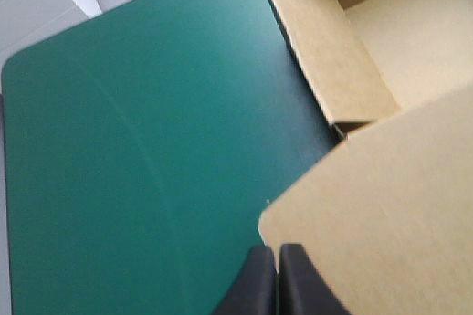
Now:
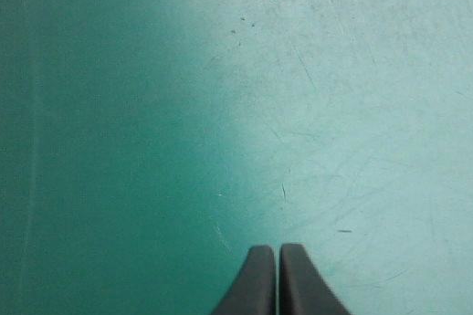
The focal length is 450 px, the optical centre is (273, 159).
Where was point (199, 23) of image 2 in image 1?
hidden
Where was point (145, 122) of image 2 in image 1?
out of view
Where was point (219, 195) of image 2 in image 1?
out of view
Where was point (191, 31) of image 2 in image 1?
hidden
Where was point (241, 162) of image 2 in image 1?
out of view
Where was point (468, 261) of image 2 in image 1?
out of view
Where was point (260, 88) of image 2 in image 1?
out of view
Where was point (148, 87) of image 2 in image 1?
out of view
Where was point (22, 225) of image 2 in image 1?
out of view
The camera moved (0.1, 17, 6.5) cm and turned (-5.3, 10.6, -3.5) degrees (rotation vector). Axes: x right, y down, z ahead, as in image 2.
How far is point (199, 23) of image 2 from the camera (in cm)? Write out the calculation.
In image 1: hidden, so can't triangulate
Depth ≈ 36.4 cm
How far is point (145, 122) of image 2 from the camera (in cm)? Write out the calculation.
In image 1: out of view, so can't triangulate
Depth ≈ 34.4 cm
